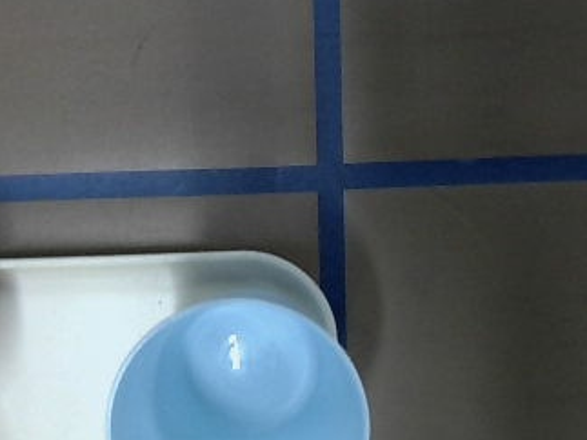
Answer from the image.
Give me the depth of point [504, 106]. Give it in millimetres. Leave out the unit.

320

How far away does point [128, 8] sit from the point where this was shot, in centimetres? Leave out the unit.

32

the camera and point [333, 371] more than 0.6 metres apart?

no

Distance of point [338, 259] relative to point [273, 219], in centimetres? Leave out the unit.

3

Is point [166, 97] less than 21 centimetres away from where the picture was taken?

no

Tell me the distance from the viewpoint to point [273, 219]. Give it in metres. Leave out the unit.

0.32

